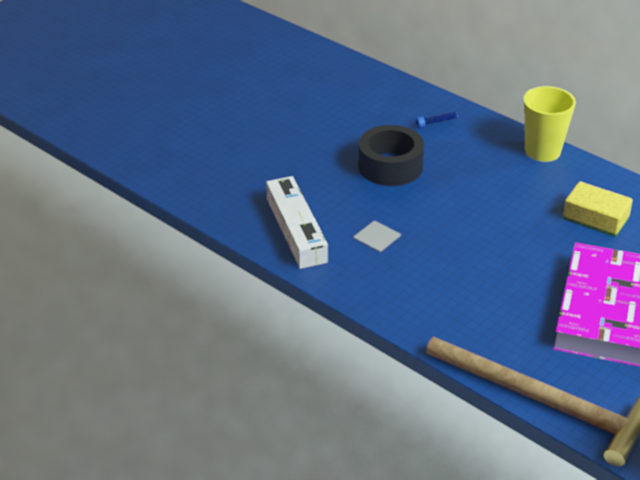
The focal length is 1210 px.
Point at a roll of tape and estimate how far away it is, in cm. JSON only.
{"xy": [390, 144], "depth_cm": 202.7}
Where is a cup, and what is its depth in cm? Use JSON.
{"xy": [546, 121], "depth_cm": 195.7}
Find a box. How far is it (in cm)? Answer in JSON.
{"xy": [297, 222], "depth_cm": 183.9}
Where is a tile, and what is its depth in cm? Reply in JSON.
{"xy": [377, 236], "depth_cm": 186.5}
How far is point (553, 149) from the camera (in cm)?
200.2
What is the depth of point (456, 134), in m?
2.08
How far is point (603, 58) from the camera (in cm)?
230.9
